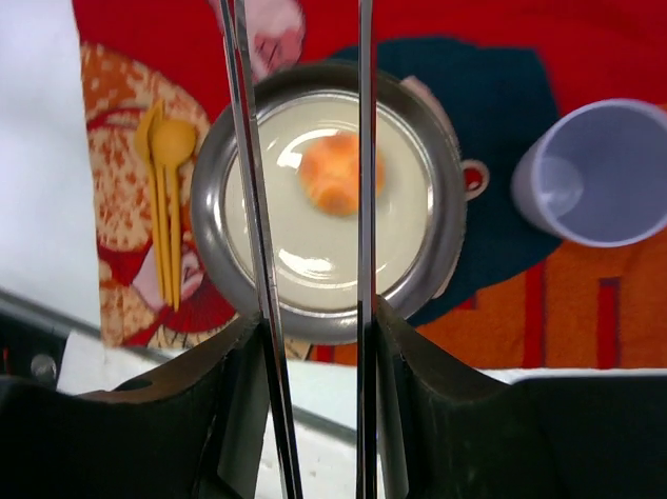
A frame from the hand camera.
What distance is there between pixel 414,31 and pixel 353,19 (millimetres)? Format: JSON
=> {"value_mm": 50}
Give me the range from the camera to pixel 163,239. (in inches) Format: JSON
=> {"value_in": 15.2}
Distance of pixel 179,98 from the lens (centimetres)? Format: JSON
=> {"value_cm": 37.1}
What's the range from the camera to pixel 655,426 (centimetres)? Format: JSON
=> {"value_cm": 3.1}
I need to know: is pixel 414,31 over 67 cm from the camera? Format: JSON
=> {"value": false}
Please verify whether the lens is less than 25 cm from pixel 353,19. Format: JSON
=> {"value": false}
